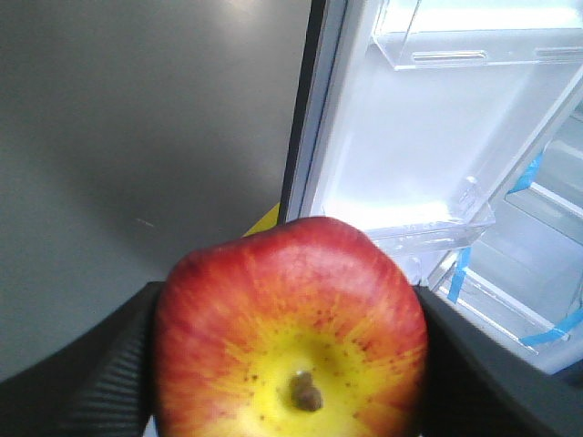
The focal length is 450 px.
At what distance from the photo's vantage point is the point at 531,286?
1365 mm

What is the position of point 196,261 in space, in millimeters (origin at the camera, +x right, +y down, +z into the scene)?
(-22, 14, 104)

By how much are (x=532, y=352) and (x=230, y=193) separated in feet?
3.439

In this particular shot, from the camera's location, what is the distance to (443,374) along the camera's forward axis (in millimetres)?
94

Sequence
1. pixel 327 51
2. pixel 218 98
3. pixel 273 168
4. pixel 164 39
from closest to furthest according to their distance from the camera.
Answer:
1. pixel 327 51
2. pixel 273 168
3. pixel 218 98
4. pixel 164 39

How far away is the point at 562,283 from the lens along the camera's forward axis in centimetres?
125.6

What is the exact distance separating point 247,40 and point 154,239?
1.215 metres

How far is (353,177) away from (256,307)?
57.2 centimetres

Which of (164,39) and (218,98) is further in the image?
(164,39)

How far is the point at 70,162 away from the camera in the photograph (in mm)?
1656

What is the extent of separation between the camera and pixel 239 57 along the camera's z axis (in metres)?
2.142

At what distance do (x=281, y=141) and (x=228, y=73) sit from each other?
0.485m

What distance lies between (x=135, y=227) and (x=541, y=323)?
3.980ft

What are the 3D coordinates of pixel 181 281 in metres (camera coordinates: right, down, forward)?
(-0.024, 0.018, 0.102)

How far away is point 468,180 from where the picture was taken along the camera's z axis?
73.9 centimetres

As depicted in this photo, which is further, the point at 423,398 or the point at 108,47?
the point at 108,47

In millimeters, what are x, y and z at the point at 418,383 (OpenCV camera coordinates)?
(29, 40, 100)

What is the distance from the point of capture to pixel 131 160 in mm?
1689

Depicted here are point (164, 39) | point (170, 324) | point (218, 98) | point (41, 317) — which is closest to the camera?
point (170, 324)

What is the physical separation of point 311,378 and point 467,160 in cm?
67.4

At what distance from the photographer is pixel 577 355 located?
3.254 feet

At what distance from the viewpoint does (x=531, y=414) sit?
0.066 meters

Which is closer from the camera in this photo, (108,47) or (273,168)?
(273,168)
